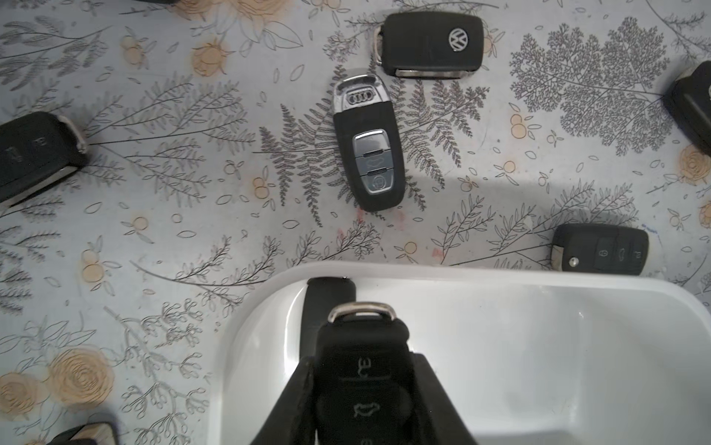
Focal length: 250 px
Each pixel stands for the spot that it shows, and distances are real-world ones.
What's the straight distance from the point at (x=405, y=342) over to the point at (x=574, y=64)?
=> 22.0 centimeters.
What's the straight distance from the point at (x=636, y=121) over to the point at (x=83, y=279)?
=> 39.4 centimeters.
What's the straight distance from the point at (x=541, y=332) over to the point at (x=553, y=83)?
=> 16.8 centimeters.
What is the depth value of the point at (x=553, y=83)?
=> 17.7 centimeters.
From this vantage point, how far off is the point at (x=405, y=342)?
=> 8.2 centimeters.
